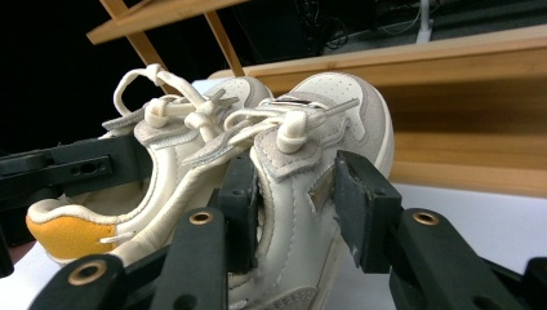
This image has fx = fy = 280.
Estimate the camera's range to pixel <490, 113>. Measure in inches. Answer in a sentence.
In camera coordinates, pixel <490, 113> has a depth of 10.7 inches.

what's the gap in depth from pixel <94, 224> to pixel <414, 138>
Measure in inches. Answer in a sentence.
The difference in camera distance, pixel <414, 138> minus pixel <94, 224>, is 7.4 inches.

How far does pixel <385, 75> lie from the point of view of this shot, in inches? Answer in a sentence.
Pixel <385, 75> has a depth from the camera of 14.7 inches.

